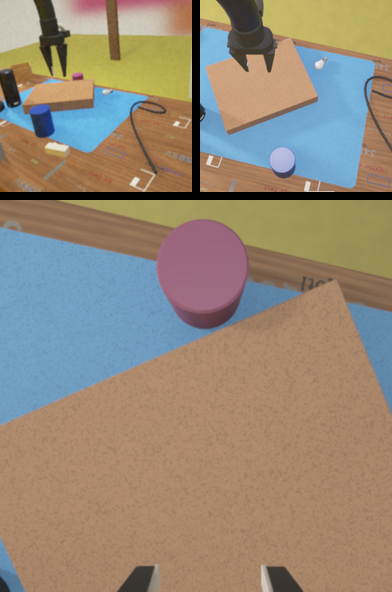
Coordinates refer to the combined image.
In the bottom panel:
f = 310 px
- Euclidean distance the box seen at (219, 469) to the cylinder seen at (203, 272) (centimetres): 10.6
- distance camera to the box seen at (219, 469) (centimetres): 17.4
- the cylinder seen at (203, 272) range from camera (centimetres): 15.6
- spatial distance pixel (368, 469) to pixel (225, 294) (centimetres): 12.5
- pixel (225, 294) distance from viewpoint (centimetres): 15.6
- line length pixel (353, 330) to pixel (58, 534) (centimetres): 20.3
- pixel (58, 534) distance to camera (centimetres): 18.1
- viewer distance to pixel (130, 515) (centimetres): 17.8
